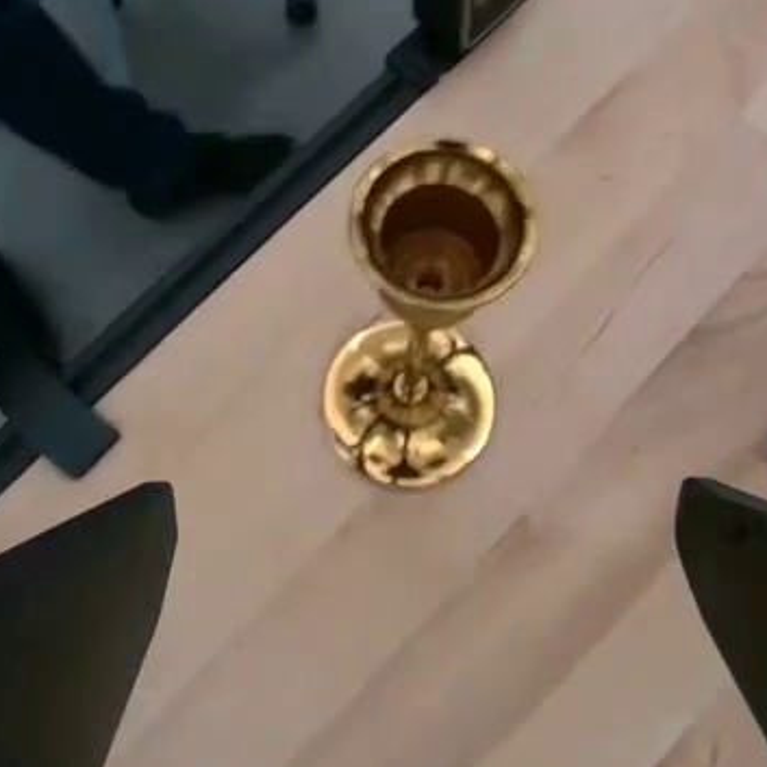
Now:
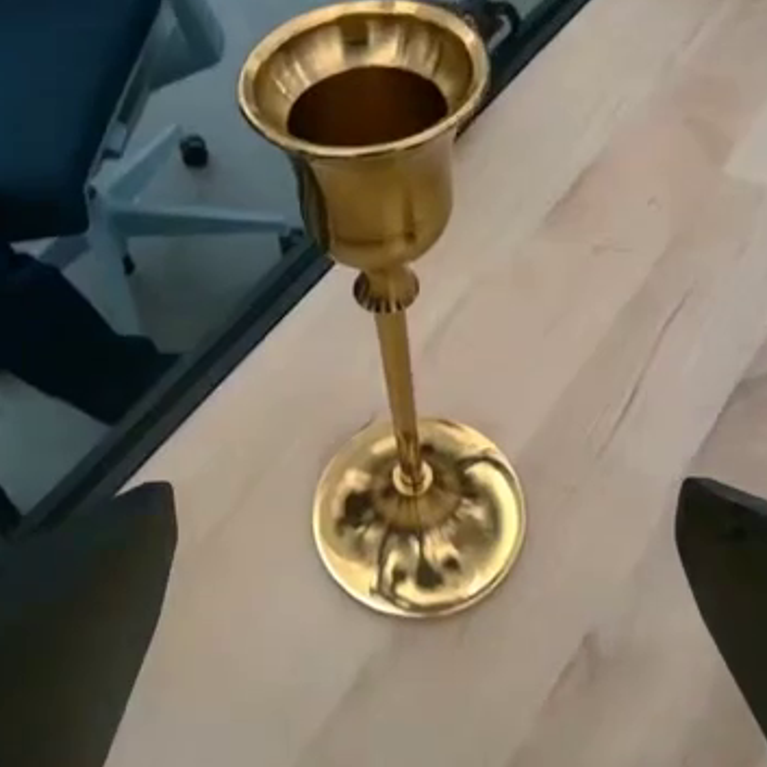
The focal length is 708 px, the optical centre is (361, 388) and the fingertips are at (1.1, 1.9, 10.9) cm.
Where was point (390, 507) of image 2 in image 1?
[385, 401]
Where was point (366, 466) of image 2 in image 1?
[377, 358]
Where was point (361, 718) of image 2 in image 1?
[342, 553]
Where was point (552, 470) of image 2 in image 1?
[522, 383]
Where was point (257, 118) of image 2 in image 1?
[360, 239]
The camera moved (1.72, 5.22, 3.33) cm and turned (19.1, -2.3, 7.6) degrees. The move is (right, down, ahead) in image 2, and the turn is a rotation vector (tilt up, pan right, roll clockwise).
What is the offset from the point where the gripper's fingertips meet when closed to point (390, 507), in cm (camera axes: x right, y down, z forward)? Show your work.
In image 1: (385, 401)
Lens distortion: small
Without the rotation = (385, 401) rotated by (-19.1, 2.3, -7.6) degrees = (434, 642)
Parallax in y = 642 - 507 = 135 px
Pixels from centre = 642 - 388 = 254 px
Depth = (focal length * move down - pixels from centre * move ahead) / parallax = (708 * 5.22 - 254 * 3.33) / 135 = (3695.76 - 845.82) / 135 = 2849.94 / 135 = 21.1 cm
Right of the camera = (x - centre x) * depth / focal length = (390 - 361) * 21.1 / 708 = 0.9 cm
Down from the camera = (y - centre y) * depth / focal length = (507 - 388) * 21.1 / 708 = 3.5 cm
Offset = (right, down, depth) - fingertips = (0.9, 3.5, 21.1) - (1.1, 1.9, 10.9) = (-0.2, 1.6, 10.2) cm
Between the fingers? no
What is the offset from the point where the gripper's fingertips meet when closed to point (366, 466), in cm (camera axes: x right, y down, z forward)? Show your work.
In image 1: (377, 358)
Lens distortion: small
Without the rotation = (377, 358) rotated by (-19.1, 2.3, -7.6) degrees = (419, 596)
Parallax in y = 596 - 466 = 130 px
Pixels from centre = 596 - 388 = 208 px
Depth = (focal length * move down - pixels from centre * move ahead) / parallax = (708 * 5.22 - 208 * 3.33) / 130 = (3695.76 - 692.64) / 130 = 3003.12 / 130 = 23.1 cm
Right of the camera = (x - centre x) * depth / focal length = (366 - 361) * 23.1 / 708 = 0.2 cm
Down from the camera = (y - centre y) * depth / focal length = (466 - 388) * 23.1 / 708 = 2.5 cm
Offset = (right, down, depth) - fingertips = (0.2, 2.5, 23.1) - (1.1, 1.9, 10.9) = (-0.9, 0.6, 12.2) cm
Between the fingers? no
